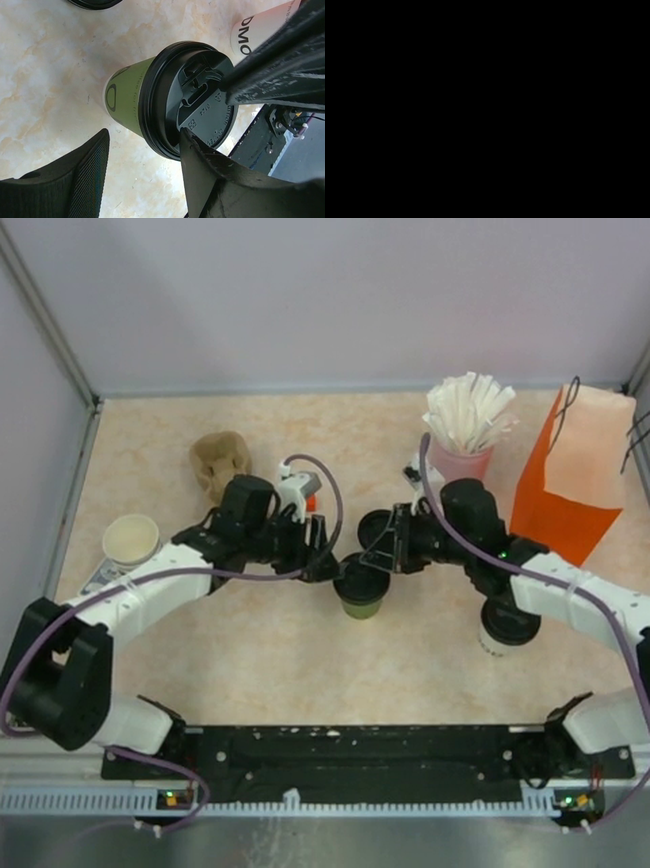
distance gripper fingertips→the cup at column 125, row 97? Reply in plain English.
Distance from the fingertips to the cup at column 125, row 97: 3.5 cm.

